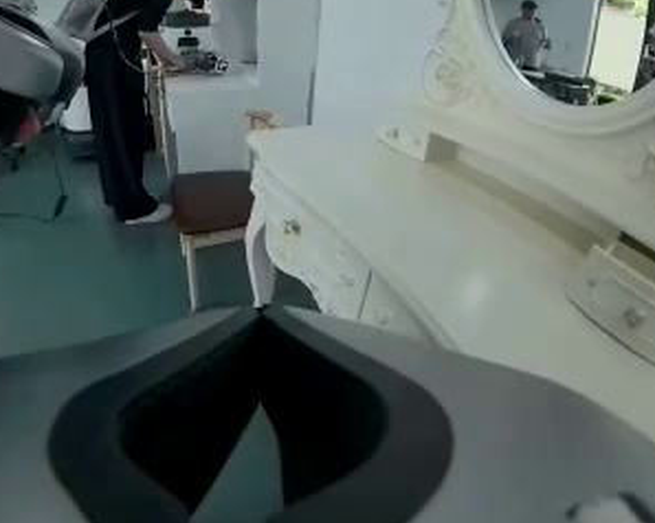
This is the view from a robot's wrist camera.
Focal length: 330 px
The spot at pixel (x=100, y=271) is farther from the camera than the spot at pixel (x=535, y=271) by 81 cm.
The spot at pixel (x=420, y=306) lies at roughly 41 cm from the camera.
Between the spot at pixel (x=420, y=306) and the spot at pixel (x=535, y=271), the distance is 20 cm.
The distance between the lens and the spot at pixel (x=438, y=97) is 74 cm.
